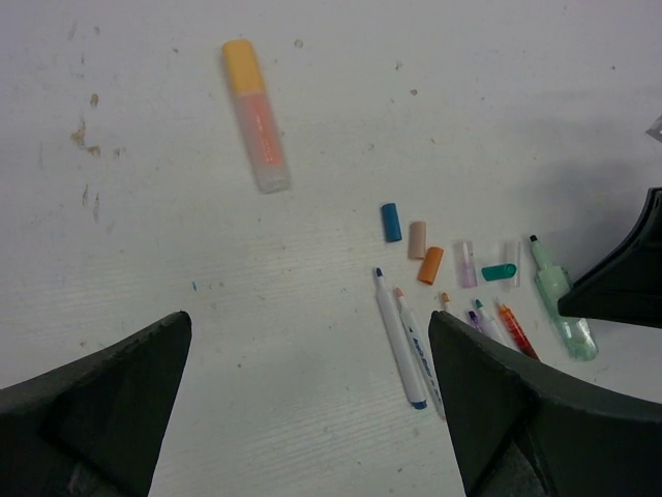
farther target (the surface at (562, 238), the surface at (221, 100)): the surface at (562, 238)
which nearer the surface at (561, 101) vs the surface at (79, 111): the surface at (79, 111)
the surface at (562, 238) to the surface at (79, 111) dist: 41.5 centimeters
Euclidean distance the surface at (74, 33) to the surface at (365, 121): 22.6 centimeters
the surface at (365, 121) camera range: 34.1 centimeters
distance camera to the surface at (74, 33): 28.9 centimeters
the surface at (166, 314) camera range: 27.7 centimeters
